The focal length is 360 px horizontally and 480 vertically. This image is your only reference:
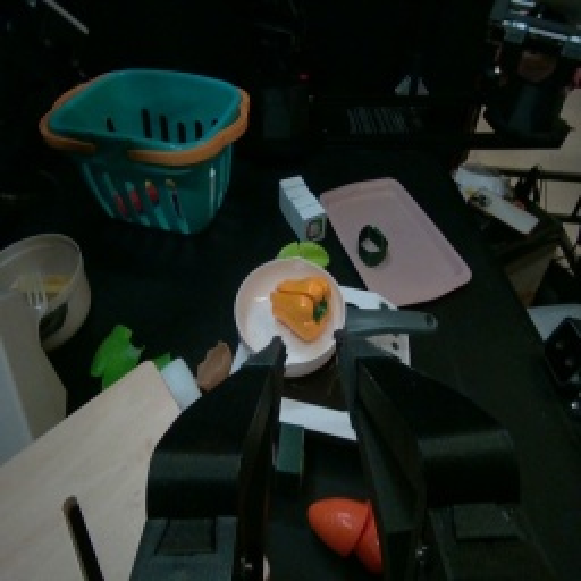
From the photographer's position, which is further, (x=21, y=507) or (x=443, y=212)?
(x=443, y=212)

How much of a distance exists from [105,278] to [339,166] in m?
0.37

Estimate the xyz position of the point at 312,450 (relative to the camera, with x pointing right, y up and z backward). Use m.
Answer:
(0.018, -0.107, -0.321)

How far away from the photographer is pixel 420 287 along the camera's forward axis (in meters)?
0.44

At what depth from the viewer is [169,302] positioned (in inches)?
16.49

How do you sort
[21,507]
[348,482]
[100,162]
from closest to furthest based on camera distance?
1. [21,507]
2. [348,482]
3. [100,162]

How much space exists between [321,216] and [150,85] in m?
0.32

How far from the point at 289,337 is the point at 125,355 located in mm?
176

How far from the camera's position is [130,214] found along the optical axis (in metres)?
0.49

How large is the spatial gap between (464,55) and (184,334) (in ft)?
2.33

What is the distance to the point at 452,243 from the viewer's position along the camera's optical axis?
48.6 centimetres

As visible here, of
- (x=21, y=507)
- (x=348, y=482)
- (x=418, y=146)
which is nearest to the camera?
(x=21, y=507)

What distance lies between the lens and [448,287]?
43.6cm

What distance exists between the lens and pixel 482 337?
15.64 inches

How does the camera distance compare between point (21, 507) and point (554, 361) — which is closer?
point (21, 507)

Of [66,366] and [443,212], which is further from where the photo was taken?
[443,212]

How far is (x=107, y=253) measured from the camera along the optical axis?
1.530 ft

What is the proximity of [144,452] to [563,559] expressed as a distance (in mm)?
321

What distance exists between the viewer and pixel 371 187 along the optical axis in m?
0.55

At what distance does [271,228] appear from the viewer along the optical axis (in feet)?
1.64

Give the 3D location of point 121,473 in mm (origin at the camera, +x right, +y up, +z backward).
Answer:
(-103, -82, -213)

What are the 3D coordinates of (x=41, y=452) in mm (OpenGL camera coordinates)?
(-155, -75, -219)

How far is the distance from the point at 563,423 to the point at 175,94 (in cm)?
58.6
